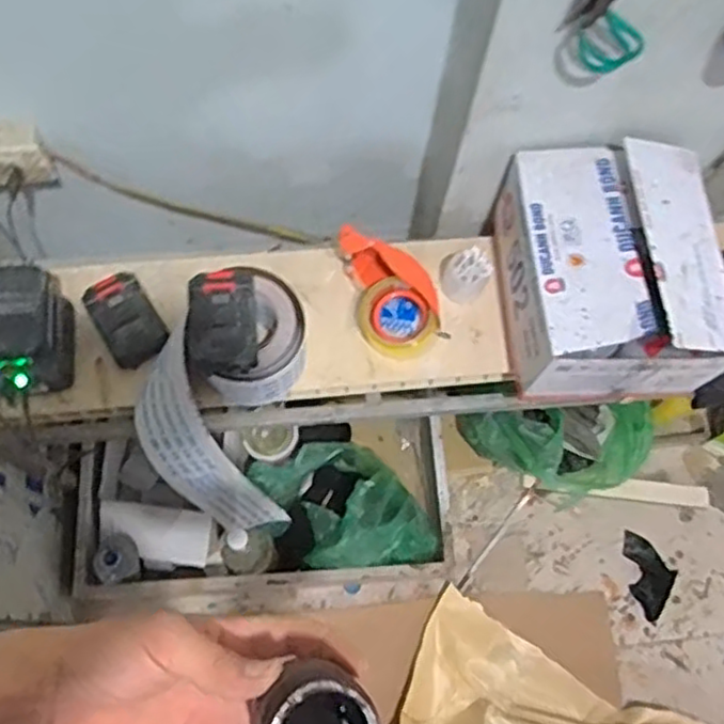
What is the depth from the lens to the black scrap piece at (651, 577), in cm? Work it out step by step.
Opposite edges: (624, 532), (666, 603)
Actual size across the view ≈ 15.6 cm
Size in pixels = √((666 - 624)² + (603 - 532)²) = 82 px
Focal length ≈ 740 px
Distance = focal length · actual size / size in pixels = 740 · 15.6 / 82 = 140.8 cm
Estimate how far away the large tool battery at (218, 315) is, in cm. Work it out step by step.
Opposite edges: (222, 269), (222, 374)
Actual size across the view ≈ 11.9 cm
Size in pixels = 374 - 269 = 105 px
Distance = focal length · actual size / size in pixels = 740 · 11.9 / 105 = 83.9 cm
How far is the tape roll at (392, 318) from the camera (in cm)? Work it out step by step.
Opposite edges: (367, 287), (424, 352)
Actual size across the view ≈ 10.9 cm
Size in pixels = √((424 - 367)² + (352 - 287)²) = 86 px
Distance = focal length · actual size / size in pixels = 740 · 10.9 / 86 = 93.8 cm
